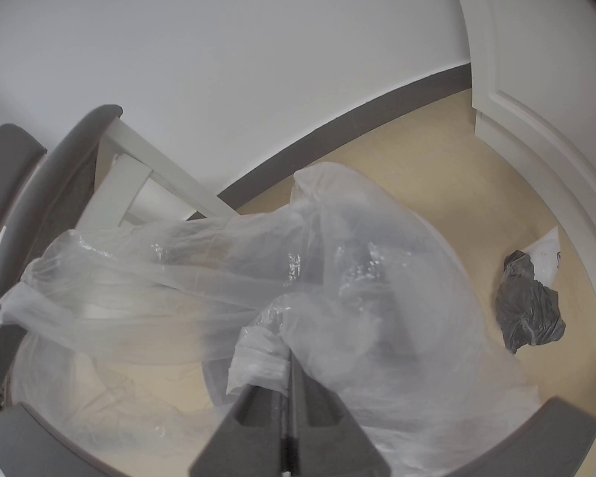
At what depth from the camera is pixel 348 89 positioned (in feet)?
1.45

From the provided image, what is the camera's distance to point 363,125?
0.53m

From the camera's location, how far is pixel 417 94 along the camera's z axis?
17.98 inches

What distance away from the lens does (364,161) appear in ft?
1.65

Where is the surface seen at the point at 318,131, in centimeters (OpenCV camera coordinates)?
(6.1, -31.3, 52.8)

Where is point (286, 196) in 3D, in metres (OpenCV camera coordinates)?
(-0.036, -0.131, 0.594)

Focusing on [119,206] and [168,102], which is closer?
[119,206]

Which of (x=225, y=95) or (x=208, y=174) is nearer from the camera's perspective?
(x=225, y=95)

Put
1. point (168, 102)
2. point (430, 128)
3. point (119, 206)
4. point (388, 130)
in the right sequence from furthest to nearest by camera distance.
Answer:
point (388, 130)
point (430, 128)
point (168, 102)
point (119, 206)

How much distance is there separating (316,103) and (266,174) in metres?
0.26

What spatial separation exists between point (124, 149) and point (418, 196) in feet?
1.64

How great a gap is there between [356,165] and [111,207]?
0.53 metres

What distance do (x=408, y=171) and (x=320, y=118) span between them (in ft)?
0.92

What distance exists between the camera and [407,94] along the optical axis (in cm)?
45.8

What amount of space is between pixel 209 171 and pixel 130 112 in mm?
294

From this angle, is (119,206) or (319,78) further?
(319,78)

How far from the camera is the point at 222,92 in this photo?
39.2cm

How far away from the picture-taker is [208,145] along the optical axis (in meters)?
0.49

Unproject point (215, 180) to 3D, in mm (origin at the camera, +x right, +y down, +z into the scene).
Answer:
(-269, -194, 590)

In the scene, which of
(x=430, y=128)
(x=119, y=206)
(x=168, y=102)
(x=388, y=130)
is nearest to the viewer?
(x=119, y=206)

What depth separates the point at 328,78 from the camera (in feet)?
1.36

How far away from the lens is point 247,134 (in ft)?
1.64

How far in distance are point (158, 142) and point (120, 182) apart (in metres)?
0.42
